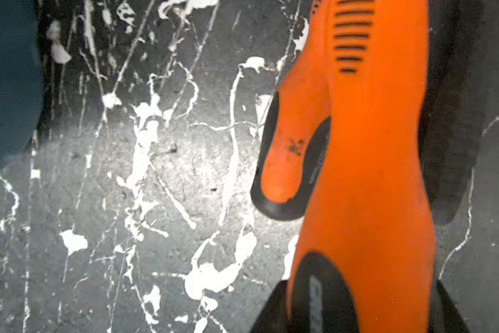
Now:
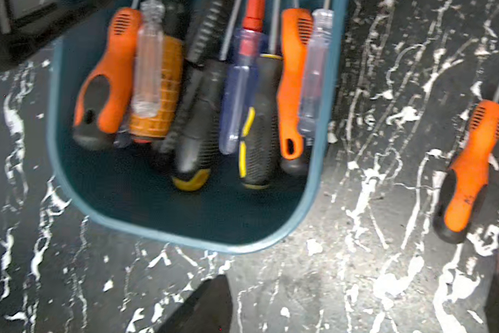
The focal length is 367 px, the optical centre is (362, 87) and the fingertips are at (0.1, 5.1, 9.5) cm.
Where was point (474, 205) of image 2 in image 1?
[308, 155]
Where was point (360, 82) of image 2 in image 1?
out of view
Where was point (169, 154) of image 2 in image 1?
out of view
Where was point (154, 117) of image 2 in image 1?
out of view
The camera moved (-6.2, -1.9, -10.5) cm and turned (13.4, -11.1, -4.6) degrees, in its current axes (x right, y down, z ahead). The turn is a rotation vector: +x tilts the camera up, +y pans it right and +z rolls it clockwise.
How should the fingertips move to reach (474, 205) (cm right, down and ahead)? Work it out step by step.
Match in image 1: (308, 155)
Lens distortion: small
With the camera's turn undone = (308, 155) rotated by (-13.4, 11.1, 4.6) degrees = (369, 246)
Parallax in x = 369 - 474 = -105 px
Pixels from centre = 369 - 362 = 7 px
Depth = (focal length * move right - pixels from centre * move ahead) / parallax = (367 * (-6.2) - 7 * (-10.5)) / (-105) = (-2275.4 - (-73.5)) / (-105) = -2201.9 / (-105) = 21.0 cm
Right of the camera: about 6.4 cm
Down from the camera: about 6.3 cm
From the fingertips = (right, down, depth) - fingertips = (6.4, 6.3, 21.0) - (0.1, 5.1, 9.5) = (6.3, 1.2, 11.5) cm
Is that point where the fingertips would close? no
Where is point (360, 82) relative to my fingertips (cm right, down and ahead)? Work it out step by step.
Match in image 1: out of view, so can't triangulate
Depth by eye: about 25.5 cm
Right of the camera = (x - centre x) * depth / focal length = (360 - 362) * 25.5 / 367 = -0.1 cm
Down from the camera = (y - centre y) * depth / focal length = (82 - 87) * 25.5 / 367 = -0.3 cm
From the fingertips = (right, down, depth) - fingertips = (-0.1, -0.3, 25.5) - (0.1, 5.1, 9.5) = (-0.2, -5.4, 16.0) cm
Is that point where the fingertips would close? no
